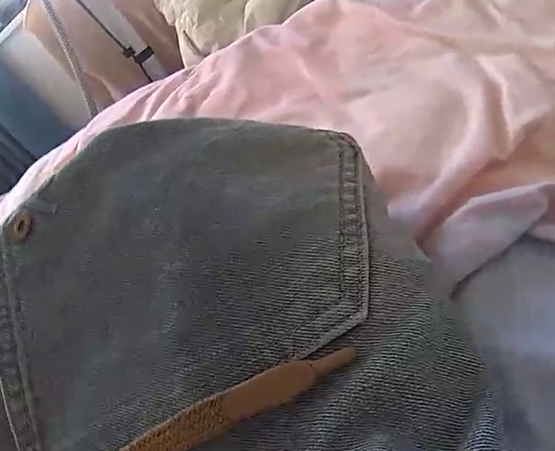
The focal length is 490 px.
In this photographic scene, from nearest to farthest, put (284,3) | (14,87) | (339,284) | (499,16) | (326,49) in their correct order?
(339,284)
(499,16)
(326,49)
(284,3)
(14,87)

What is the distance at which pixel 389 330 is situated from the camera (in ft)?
0.446

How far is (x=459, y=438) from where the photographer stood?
0.113 meters

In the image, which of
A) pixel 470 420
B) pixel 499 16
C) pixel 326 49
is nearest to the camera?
pixel 470 420

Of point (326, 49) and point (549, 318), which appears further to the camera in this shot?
point (326, 49)

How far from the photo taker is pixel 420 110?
23.6cm

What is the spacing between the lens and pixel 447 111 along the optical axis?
8.87 inches

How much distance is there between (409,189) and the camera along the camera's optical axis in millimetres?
206

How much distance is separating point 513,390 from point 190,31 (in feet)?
2.883

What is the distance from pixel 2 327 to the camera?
6.50 inches

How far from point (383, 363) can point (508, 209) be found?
0.283ft

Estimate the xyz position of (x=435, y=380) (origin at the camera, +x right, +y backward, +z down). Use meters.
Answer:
(0.044, -0.125, 0.042)

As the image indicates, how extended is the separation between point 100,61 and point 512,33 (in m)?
1.280

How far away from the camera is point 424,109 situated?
9.23 inches

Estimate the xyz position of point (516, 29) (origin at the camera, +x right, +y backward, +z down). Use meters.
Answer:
(0.129, -0.242, -0.120)

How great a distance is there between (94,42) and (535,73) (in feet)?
4.227

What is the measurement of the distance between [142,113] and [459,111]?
28.9 centimetres

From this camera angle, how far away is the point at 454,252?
0.583ft

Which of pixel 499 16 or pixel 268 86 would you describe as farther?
pixel 268 86

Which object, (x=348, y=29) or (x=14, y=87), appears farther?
(x=14, y=87)

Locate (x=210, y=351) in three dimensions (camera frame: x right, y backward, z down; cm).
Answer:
(-2.1, -14.4, 3.8)

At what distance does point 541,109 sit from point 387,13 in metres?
0.155

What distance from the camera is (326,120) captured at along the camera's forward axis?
0.272 meters
